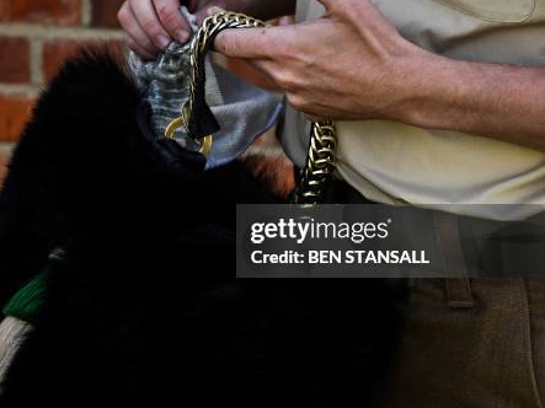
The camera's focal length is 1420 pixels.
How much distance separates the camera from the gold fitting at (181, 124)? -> 1.176 m
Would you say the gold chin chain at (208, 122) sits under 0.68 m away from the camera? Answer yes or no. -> no
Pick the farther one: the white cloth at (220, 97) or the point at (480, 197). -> the white cloth at (220, 97)
